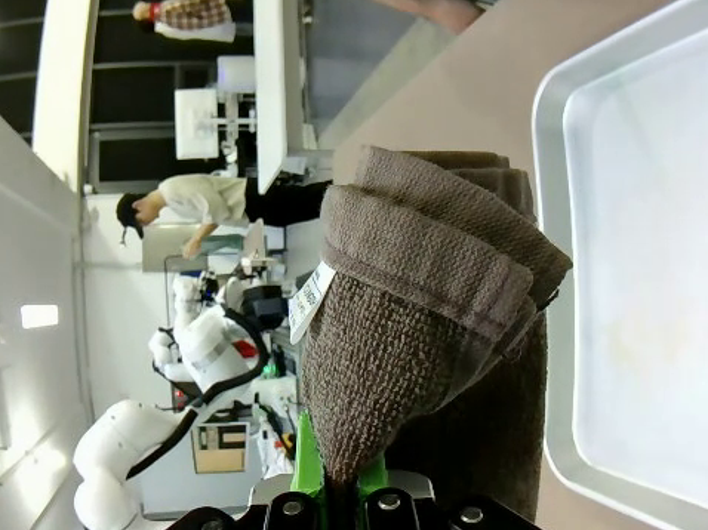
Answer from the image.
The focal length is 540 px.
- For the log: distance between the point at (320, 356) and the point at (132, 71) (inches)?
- The distance is about 246.4 in.
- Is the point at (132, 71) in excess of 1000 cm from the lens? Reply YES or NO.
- NO
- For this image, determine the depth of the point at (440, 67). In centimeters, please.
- The camera is 67.3 cm from the point at (440, 67).
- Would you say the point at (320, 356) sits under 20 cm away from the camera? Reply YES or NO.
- YES
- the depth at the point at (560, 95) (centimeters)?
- 43.8 cm or so.
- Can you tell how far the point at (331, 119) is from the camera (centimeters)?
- That's 415.3 cm.
